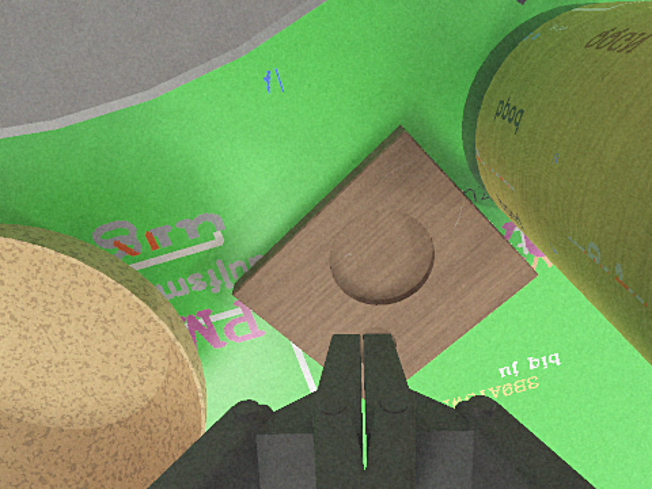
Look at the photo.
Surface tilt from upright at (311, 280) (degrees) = 90
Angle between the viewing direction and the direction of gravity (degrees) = 24
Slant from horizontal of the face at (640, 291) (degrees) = 90
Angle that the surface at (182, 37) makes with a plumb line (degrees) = 31
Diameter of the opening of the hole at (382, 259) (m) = 0.03
